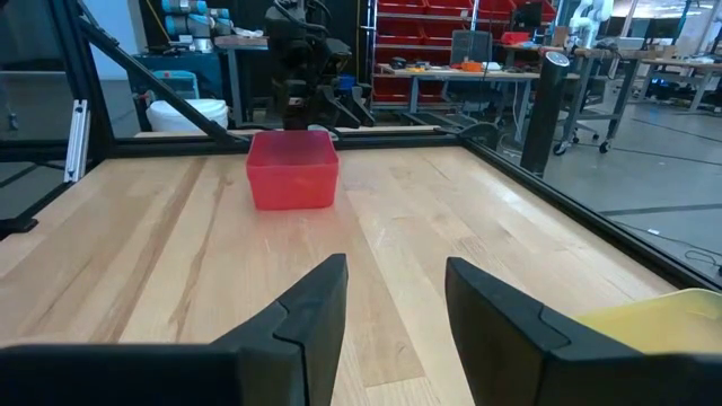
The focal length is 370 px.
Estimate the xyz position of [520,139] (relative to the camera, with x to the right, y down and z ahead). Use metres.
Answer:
(1.591, -0.676, 3.706)

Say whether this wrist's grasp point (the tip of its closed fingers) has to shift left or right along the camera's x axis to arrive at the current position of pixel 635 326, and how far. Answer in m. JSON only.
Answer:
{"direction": "right", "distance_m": 0.184}

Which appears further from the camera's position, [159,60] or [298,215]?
[159,60]

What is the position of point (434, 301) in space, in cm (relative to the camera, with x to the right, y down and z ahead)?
(6.8, 9.3, 35.3)

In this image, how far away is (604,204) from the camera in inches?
106.19

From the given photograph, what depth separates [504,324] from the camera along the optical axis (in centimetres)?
7.0

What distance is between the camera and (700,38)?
347.0 centimetres

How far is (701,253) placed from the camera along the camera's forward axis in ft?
7.085

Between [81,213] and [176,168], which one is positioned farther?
[176,168]

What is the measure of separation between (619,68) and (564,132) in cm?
111.3

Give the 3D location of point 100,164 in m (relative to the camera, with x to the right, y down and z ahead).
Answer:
(-0.474, -0.075, 0.652)

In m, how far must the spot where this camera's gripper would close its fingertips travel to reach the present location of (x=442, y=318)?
0.246

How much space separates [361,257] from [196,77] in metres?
2.301

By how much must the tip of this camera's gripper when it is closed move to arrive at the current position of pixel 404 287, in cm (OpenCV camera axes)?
(3.0, 6.4, 26.1)

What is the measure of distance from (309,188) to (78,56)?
1.514 ft

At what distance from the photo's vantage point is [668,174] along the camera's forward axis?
3.331 m

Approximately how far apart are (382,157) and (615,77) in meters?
4.473

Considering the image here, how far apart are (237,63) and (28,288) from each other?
7.842 ft

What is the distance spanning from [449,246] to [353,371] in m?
0.214

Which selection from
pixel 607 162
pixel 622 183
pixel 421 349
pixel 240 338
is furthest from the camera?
pixel 607 162

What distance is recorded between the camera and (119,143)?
2.255ft

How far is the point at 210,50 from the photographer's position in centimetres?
226.4

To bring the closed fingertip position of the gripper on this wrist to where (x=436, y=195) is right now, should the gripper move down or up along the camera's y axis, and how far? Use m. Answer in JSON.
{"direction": "up", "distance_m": 0.034}

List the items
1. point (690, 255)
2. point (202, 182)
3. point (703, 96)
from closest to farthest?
point (202, 182), point (690, 255), point (703, 96)

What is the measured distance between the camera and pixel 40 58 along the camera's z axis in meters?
3.909

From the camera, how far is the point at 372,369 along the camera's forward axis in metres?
0.279

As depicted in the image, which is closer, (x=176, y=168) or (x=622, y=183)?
(x=176, y=168)
